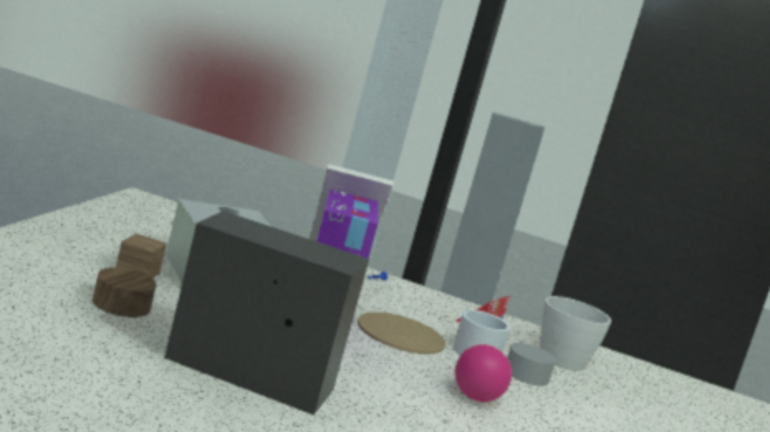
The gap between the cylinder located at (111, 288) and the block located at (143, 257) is 46 millimeters.
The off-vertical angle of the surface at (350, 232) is 0°.
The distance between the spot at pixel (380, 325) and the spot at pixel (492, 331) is 127 millimeters.
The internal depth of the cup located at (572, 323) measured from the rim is 61 millimeters.
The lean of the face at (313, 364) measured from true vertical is 0°.
